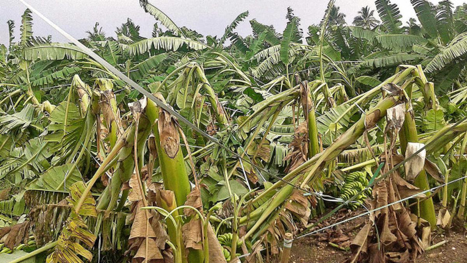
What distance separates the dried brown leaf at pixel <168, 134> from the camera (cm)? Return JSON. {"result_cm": 402.9}
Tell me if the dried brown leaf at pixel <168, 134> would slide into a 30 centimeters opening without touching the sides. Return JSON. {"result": true}
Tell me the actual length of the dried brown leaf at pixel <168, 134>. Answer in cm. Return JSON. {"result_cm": 40.5}
